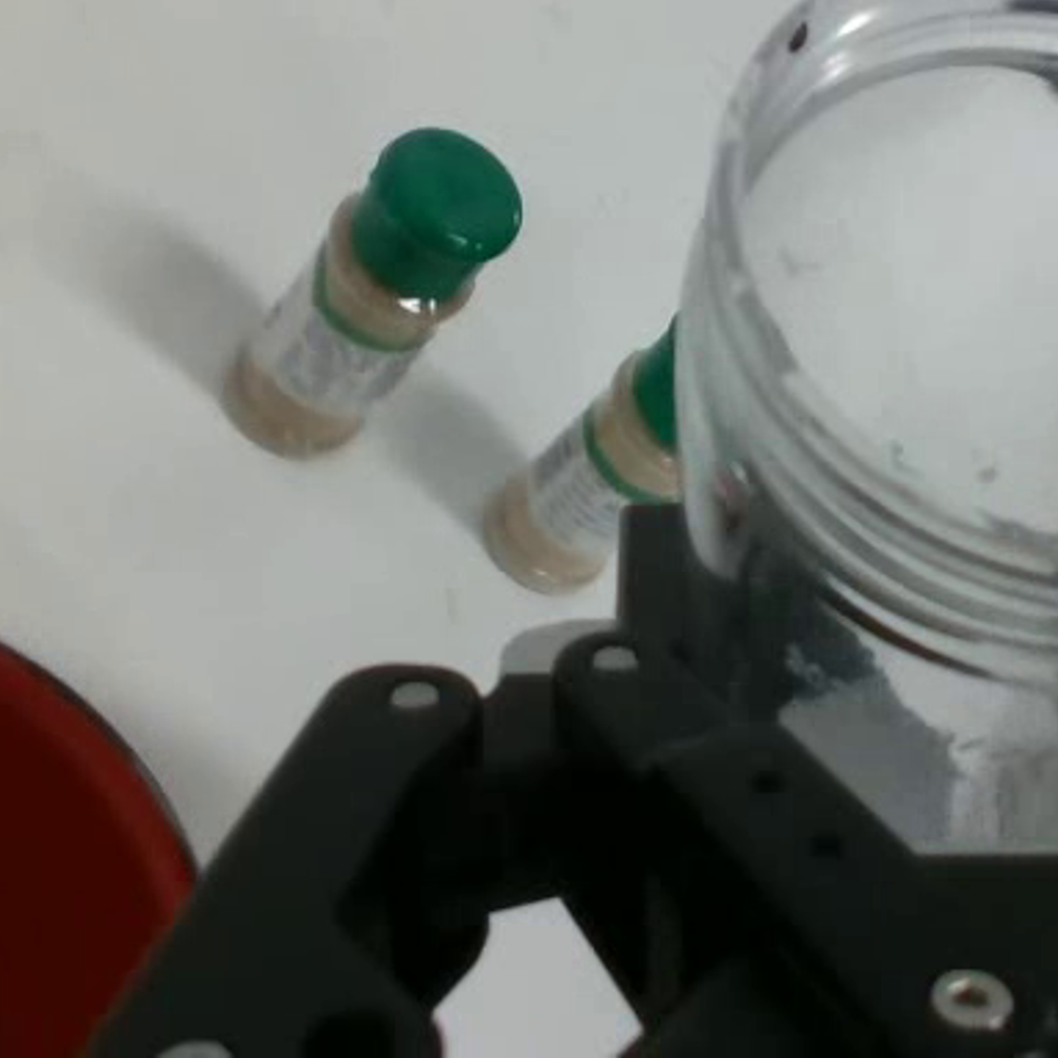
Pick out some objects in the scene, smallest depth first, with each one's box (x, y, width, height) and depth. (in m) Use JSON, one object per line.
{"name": "spice bottle with green cap", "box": [229, 130, 293, 326], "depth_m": 0.381}
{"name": "spice bottle with green cap", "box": [483, 326, 197, 268], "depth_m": 0.447}

